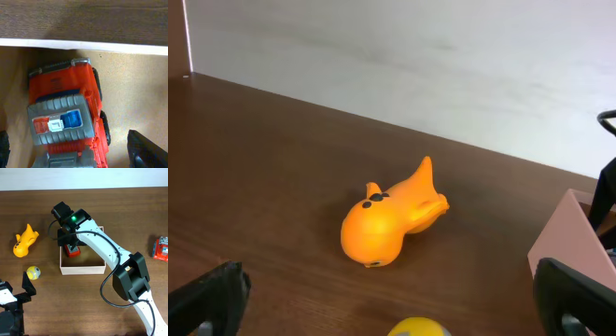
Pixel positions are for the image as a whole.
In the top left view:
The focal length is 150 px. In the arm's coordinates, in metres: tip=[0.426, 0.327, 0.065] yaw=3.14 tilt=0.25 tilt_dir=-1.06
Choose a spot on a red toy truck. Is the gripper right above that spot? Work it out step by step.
Red toy truck: at (65, 107)
Spot straight below the gripper: (63, 138)
Offset right in the image ≈ 0.001 m
Offset up in the image ≈ 0.020 m
Image right, in the arm's axes = (cos(yaw), sin(yaw)) = (cos(3.14), sin(3.14)) = (-1.000, 0.002)
Image up, in the arm's axes = (-sin(yaw), cos(yaw)) = (-0.002, -1.000)
Move = offset right × image right + offset up × image up = 0.001 × (-1.000, 0.002) + 0.020 × (-0.002, -1.000) = (-0.001, -0.020) m
Goal = tip + move = (0.426, 0.327) + (-0.001, -0.020) = (0.425, 0.307) m
Distance to move = √((-0.001)² + (-0.020)²) = 0.02002 m
Lined up (within 0.02 m)? 0.02002 ≥ 0.02, so no
